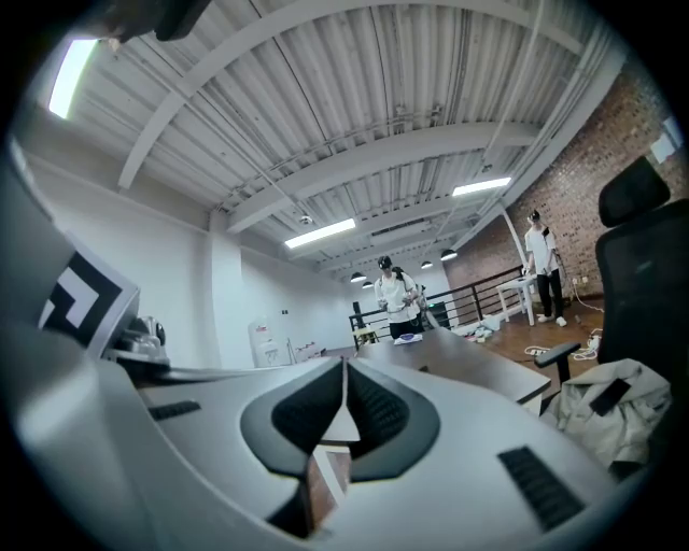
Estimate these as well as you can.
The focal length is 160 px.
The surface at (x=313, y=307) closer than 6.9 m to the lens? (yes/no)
yes
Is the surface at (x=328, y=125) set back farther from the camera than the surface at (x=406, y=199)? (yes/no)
no
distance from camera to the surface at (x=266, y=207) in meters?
2.02 m
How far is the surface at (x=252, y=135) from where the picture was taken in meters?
1.30 m
